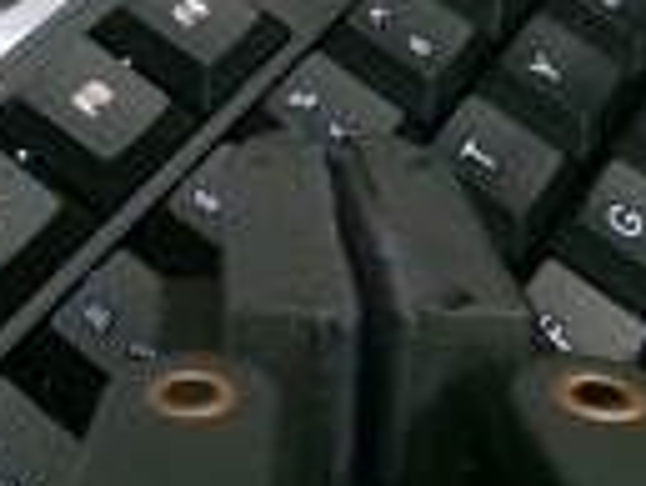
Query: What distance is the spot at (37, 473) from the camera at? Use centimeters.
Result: Approx. 10.4 centimeters
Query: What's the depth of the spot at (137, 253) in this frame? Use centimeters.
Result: Approx. 12.0 centimeters
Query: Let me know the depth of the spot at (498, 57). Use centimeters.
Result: Approx. 14.6 centimeters
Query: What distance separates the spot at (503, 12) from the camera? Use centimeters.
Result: Approx. 15.0 centimeters
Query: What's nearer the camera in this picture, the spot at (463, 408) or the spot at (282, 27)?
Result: The spot at (463, 408)
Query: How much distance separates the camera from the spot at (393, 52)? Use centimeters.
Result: Approx. 13.9 centimeters
